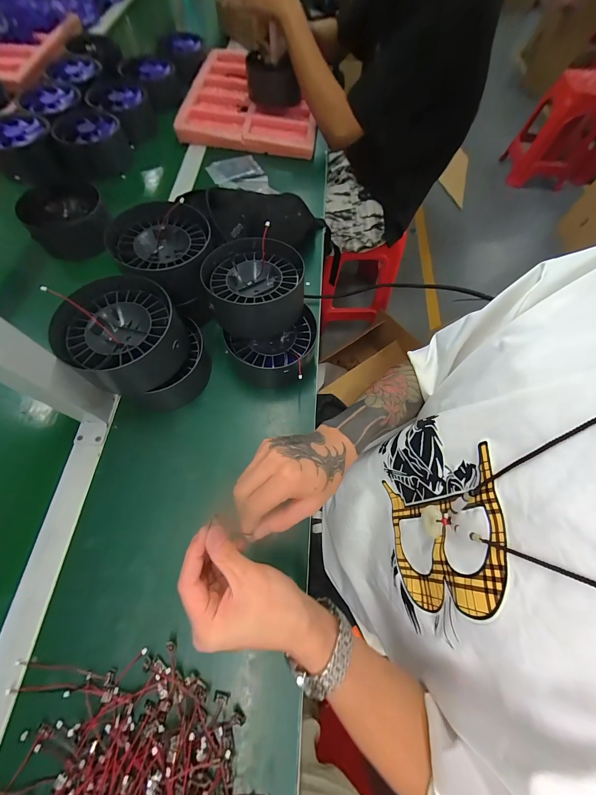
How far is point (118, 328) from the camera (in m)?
0.337
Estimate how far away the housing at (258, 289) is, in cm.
43.0
